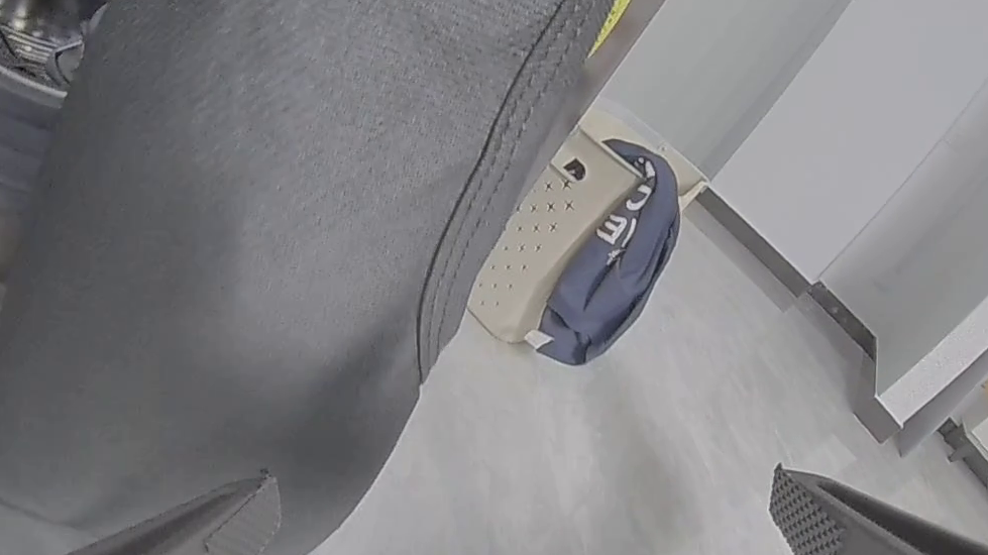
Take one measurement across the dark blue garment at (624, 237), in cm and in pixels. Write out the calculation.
Actual size ~ 30.5 cm
Edge pixels: (578, 364), (655, 156)
Apparent size = sqrt((655 - 578)**2 + (364 - 156)**2) = 222 px
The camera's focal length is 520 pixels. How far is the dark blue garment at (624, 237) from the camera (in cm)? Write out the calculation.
Distance from the camera = focal length * actual size / apparent size = 520 * 30.5 / 222 = 71.4 cm
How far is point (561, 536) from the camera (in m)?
0.58
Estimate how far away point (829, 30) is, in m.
2.10
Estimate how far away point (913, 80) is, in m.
1.92
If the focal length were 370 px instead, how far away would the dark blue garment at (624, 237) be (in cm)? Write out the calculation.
Distance from the camera = focal length * actual size / apparent size = 370 * 30.5 / 222 = 50.8 cm
